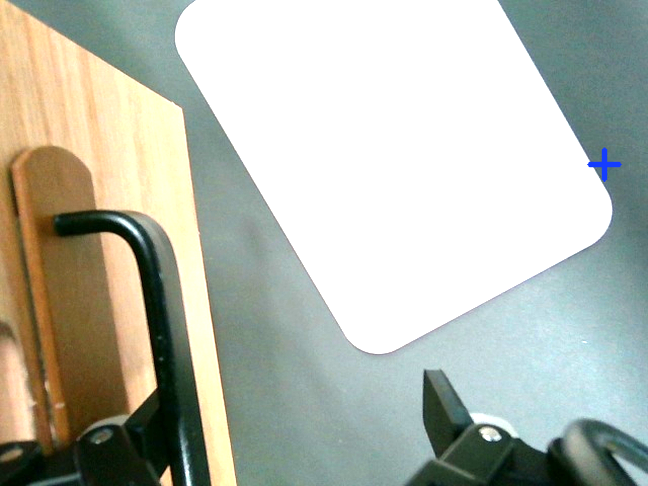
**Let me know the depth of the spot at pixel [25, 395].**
10.6 centimeters

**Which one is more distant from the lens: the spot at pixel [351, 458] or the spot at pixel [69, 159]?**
the spot at pixel [351, 458]

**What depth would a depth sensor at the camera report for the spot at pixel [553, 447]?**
9.1 centimeters

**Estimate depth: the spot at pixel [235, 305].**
40.4 centimeters

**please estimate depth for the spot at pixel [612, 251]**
36.0 centimeters

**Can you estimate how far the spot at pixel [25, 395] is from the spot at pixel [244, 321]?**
30.1 centimeters

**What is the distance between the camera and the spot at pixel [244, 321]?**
40.5 centimeters

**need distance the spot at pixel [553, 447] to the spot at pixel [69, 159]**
17.1 centimeters

